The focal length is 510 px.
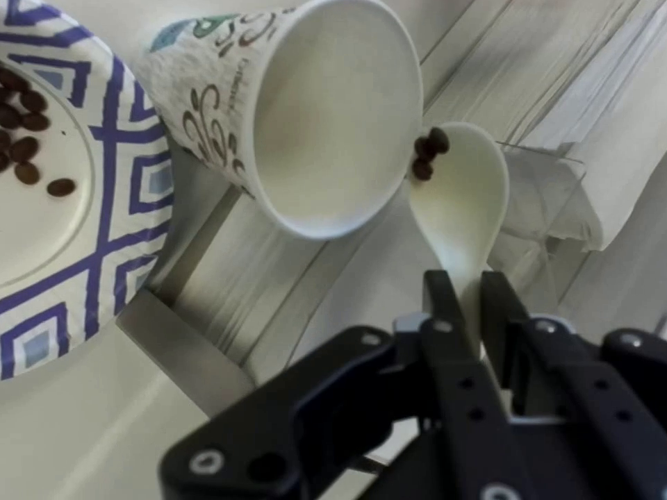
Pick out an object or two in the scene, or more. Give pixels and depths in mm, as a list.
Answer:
- pale cream spoon (467, 201): 188 mm
- white printed paper cup (338, 118): 234 mm

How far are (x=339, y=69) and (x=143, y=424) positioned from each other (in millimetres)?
240

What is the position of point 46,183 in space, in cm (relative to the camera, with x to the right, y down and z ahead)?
(-12.4, -2.9, 23.2)

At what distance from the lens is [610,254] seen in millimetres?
367

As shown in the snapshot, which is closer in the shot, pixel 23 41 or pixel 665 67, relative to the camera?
pixel 23 41

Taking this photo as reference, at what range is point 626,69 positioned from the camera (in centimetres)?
29.2

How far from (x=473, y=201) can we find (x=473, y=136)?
2.5 cm

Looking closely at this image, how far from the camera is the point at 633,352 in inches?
4.30

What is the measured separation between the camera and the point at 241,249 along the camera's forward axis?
10.96 inches

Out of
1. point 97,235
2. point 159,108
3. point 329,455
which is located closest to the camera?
point 329,455

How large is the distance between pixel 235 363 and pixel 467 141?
5.35 inches

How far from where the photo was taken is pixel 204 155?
7.97 inches

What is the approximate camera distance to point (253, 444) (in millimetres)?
88

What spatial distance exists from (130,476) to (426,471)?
0.300 meters

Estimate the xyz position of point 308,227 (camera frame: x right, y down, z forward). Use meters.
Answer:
(-0.009, -0.009, 0.198)

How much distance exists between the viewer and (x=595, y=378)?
95mm

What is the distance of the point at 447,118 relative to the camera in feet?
1.196

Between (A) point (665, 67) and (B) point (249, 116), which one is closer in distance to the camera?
(B) point (249, 116)
